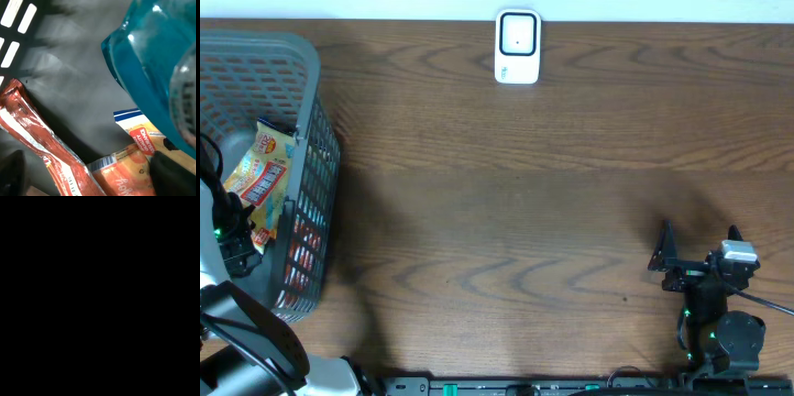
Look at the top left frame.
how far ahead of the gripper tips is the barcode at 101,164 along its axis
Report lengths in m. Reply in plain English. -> In the gripper's forward direction, the gap from the tips to the barcode at 101,164 measures 0.062 m.
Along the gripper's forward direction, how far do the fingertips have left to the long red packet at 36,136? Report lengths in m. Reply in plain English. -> Measured along the approach axis, the fingertips are short of the long red packet at 36,136 by 0.065 m.
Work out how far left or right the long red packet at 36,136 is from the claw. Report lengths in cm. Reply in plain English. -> Centering the tool tip on the long red packet at 36,136 calls for a sideways translation of 4.7 cm left.
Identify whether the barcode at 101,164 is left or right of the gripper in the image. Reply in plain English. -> To center on the barcode at 101,164, the arm must translate right.
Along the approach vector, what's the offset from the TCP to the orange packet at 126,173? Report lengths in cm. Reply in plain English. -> For the fingertips to be even with the orange packet at 126,173, the arm must advance 5.1 cm.
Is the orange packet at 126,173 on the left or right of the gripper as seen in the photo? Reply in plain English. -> Relative to my fingers, the orange packet at 126,173 is on my right.
